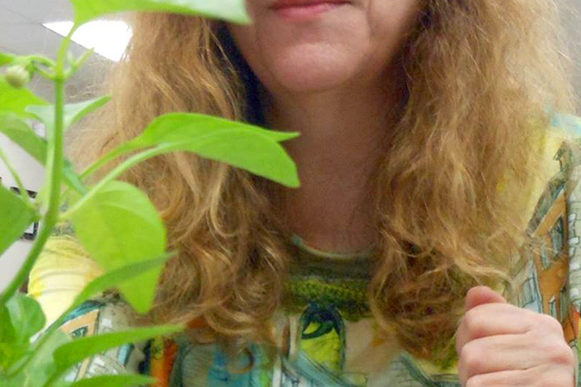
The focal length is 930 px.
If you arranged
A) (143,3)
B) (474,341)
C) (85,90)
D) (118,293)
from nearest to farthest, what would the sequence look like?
(143,3)
(474,341)
(118,293)
(85,90)

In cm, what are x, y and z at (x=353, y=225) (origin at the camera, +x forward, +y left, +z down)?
(88, -6, 3)

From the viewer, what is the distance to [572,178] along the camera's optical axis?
2.78 feet

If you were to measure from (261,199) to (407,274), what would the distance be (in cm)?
15

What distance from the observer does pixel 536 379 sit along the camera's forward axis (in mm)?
612

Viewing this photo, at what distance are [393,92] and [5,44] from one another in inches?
209

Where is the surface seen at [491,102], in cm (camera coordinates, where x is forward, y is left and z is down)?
(89, -19, -8)

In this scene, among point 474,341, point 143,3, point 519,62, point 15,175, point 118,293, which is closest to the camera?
point 143,3

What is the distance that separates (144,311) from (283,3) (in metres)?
0.38

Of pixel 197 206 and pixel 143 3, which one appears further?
pixel 197 206

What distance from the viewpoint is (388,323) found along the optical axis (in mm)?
807

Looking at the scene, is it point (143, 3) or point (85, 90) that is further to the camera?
point (85, 90)

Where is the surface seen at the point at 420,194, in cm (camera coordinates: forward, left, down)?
(84, -11, 0)

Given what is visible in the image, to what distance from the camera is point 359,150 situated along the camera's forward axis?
2.97 feet

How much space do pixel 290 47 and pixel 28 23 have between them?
15.9 feet

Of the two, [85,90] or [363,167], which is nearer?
[363,167]

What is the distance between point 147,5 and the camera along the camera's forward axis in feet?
0.86

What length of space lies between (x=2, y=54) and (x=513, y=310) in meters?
0.42

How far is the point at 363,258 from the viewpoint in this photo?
0.85 m

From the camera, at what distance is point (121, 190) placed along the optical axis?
14.4 inches

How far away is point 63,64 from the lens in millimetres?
300

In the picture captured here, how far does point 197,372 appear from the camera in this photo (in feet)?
2.72

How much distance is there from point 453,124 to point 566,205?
4.7 inches
